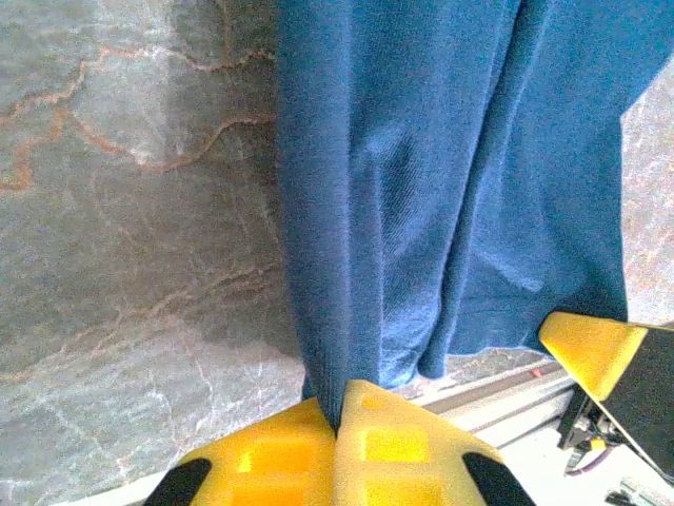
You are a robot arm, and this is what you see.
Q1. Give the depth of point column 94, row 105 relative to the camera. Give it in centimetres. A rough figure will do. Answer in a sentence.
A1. Along the camera's viewing axis, point column 94, row 105 is 8 centimetres out.

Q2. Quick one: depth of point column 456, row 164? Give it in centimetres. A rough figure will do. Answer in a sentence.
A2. Measured from the camera, point column 456, row 164 is 14 centimetres away.

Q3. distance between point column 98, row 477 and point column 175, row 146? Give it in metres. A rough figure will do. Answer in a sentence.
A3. The direct distance between point column 98, row 477 and point column 175, row 146 works out to 0.09 metres.

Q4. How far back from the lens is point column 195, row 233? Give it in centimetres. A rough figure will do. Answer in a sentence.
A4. The distance from the camera to point column 195, row 233 is 10 centimetres.

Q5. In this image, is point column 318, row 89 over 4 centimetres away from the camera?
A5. Yes.

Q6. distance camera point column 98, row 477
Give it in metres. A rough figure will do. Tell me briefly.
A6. The depth of point column 98, row 477 is 0.11 metres.

